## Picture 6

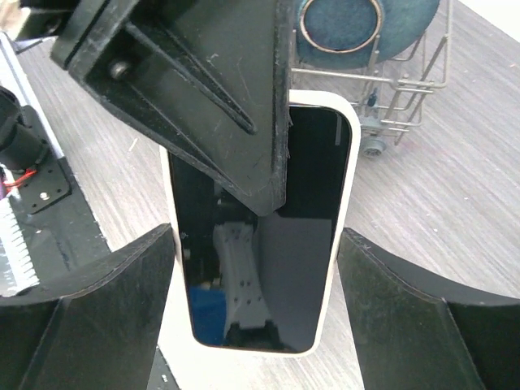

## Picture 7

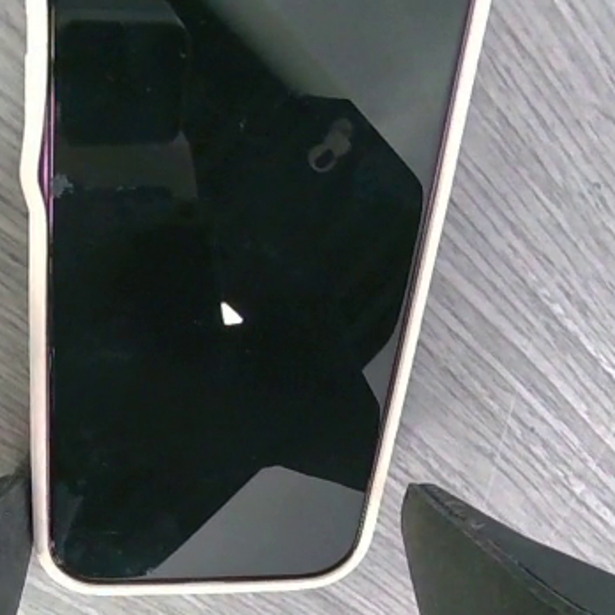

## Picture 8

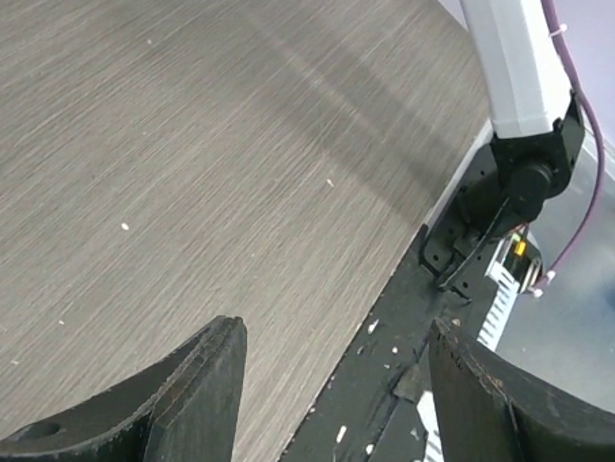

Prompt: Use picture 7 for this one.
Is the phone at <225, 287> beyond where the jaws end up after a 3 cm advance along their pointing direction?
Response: Nope

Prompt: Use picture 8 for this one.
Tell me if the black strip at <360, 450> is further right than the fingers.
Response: Yep

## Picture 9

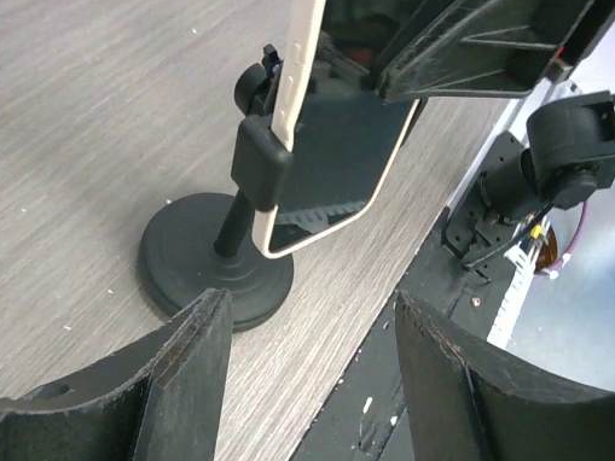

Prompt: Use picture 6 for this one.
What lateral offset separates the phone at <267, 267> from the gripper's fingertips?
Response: Right 0.6 cm

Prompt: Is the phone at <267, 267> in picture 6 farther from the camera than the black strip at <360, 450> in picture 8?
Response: Nope

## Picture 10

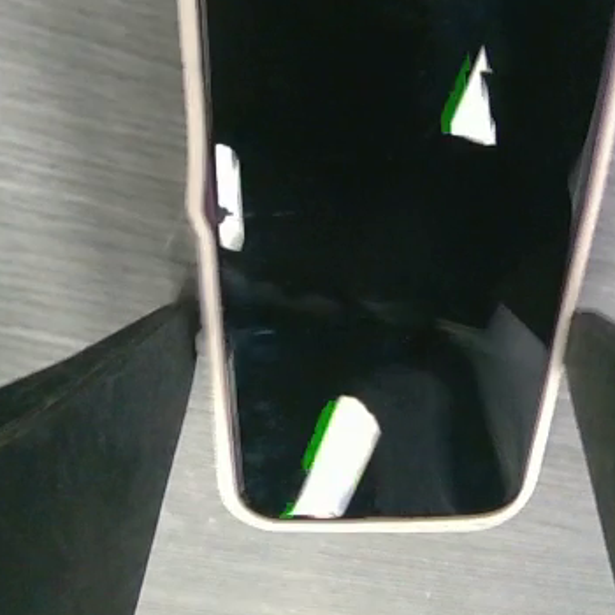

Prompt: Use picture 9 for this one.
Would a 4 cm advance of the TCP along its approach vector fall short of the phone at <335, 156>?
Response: Yep

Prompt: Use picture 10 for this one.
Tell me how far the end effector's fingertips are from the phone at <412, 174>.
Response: ~3.8 cm

